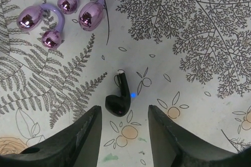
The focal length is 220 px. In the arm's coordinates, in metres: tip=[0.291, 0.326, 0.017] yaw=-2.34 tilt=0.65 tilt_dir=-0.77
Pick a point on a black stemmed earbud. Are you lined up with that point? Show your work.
Black stemmed earbud: at (118, 98)
Where the gripper would land if lowered straight down: (124, 108)
Error right in the picture ≈ -0.006 m
Error up in the picture ≈ 0.007 m
Picture right, in the arm's axes = (cos(yaw), sin(yaw)) = (cos(-2.34), sin(-2.34)) = (-0.696, -0.718)
Picture up, in the arm's axes = (-sin(yaw), cos(yaw)) = (0.718, -0.696)
Move = error right * picture right + error up * picture up = -0.006 * (-0.696, -0.718) + 0.007 * (0.718, -0.696) = (0.009, -0.001) m
Goal = tip + move = (0.291, 0.326) + (0.009, -0.001) = (0.300, 0.325) m
Length of the move = sqrt(0.009^2 + (-0.001)^2) = 0.009 m
Lined up (within 0.02 m)? 0.009 < 0.02, so yes
